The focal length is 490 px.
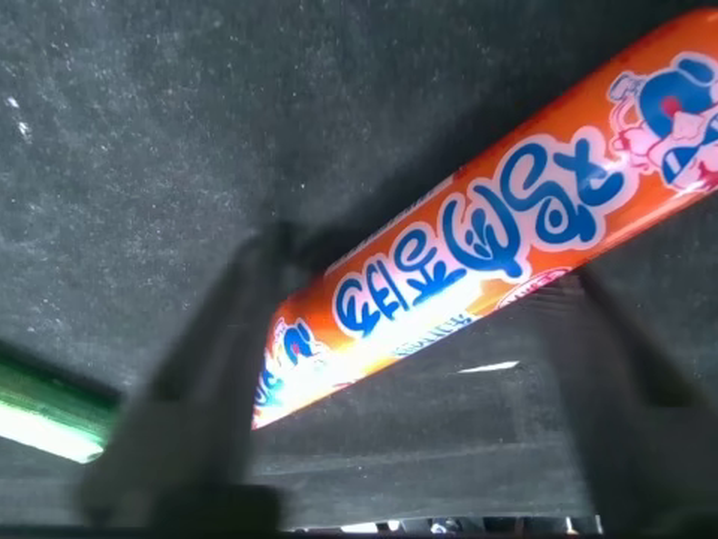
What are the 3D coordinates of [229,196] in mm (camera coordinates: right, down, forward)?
(-29, -16, 111)

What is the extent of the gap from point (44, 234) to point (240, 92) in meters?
0.070

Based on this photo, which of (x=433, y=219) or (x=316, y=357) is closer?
(x=433, y=219)

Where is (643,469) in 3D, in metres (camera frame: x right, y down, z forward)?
(0.044, 0.031, 0.073)

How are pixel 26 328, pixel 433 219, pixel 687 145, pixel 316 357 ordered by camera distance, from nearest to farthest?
pixel 687 145
pixel 433 219
pixel 316 357
pixel 26 328

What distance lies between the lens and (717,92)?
2.62 inches

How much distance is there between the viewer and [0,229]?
12.4cm

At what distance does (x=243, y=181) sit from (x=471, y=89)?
52 mm

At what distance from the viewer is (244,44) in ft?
0.276

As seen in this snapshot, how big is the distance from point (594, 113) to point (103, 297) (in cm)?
13.5

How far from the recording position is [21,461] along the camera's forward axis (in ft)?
0.824

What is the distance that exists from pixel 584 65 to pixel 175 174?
3.30 inches

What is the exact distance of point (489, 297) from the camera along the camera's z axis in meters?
0.093

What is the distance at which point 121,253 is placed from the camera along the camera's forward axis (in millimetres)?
128

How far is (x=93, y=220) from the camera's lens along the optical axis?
0.390 ft

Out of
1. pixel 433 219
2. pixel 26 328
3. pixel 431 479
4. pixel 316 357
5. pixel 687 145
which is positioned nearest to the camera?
pixel 687 145

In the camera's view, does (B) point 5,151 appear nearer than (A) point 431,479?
Yes

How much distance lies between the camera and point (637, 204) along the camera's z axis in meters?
0.076

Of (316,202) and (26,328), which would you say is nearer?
(316,202)

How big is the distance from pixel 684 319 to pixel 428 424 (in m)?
0.103

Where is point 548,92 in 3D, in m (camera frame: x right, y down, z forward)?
(0.035, -0.032, 0.088)

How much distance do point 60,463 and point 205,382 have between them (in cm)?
22.0

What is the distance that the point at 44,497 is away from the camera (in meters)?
0.300
